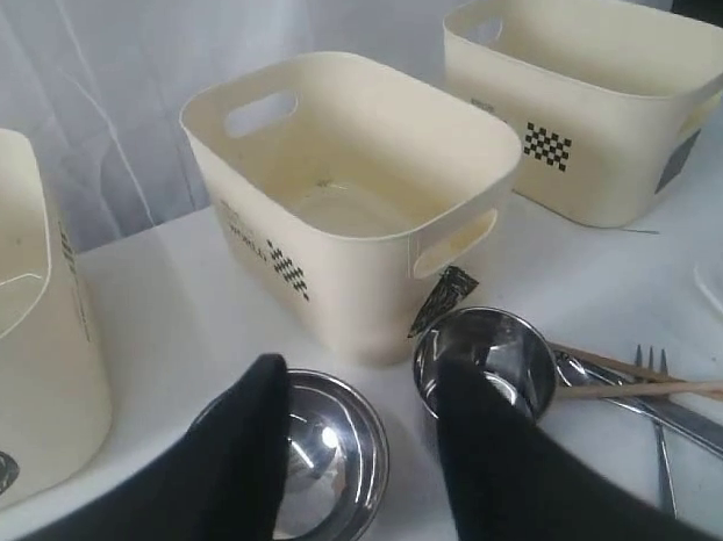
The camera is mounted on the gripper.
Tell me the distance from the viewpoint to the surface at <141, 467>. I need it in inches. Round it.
about 15 in

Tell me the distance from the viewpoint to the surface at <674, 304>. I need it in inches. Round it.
about 19 in

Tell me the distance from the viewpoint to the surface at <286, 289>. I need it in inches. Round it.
about 17 in

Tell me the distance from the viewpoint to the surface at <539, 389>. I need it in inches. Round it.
about 14 in

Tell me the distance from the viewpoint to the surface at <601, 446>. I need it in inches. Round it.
about 15 in

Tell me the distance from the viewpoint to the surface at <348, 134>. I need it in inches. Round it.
about 22 in

